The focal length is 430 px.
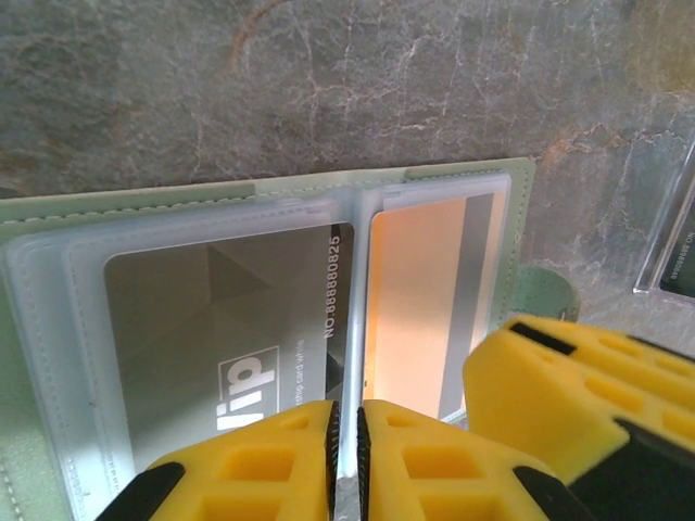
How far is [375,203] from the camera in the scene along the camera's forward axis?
0.116 meters

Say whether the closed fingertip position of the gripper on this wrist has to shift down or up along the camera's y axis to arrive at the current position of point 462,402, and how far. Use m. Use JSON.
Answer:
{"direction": "down", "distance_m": 0.023}

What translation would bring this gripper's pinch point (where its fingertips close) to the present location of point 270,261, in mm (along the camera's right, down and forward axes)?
(-18, -35, 8)

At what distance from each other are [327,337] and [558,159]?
0.373 ft

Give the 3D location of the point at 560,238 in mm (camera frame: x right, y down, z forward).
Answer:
(94, -10, 182)

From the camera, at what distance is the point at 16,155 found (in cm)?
7.1

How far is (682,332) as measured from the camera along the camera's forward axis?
34.4 centimetres

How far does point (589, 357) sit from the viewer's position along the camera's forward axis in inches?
4.14

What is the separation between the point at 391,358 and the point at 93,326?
0.088 m

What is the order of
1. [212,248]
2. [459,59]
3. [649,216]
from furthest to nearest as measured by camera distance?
[649,216] → [459,59] → [212,248]

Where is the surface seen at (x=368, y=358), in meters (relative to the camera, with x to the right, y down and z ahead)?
(0.008, 0.030, 0.133)

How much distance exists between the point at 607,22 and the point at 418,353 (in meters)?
0.135

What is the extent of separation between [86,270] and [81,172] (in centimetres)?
1.8

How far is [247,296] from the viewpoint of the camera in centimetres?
10.1

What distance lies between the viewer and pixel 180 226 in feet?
0.289

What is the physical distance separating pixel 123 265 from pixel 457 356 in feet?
0.403

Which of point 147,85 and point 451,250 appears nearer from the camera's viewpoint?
point 147,85

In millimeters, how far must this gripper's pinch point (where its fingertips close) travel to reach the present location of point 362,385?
42

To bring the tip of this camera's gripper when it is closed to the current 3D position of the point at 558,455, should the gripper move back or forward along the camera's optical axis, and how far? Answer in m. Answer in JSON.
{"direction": "back", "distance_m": 0.017}

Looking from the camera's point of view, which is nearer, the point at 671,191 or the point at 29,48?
the point at 29,48

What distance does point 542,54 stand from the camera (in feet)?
0.449

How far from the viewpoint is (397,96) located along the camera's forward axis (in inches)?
4.35

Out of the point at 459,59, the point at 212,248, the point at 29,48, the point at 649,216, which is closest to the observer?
the point at 29,48

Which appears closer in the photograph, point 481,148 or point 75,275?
point 75,275

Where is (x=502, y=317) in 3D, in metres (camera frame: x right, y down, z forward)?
(0.066, 0.023, 0.175)

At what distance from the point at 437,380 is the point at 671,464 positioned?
9.5 centimetres

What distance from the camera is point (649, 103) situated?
188mm
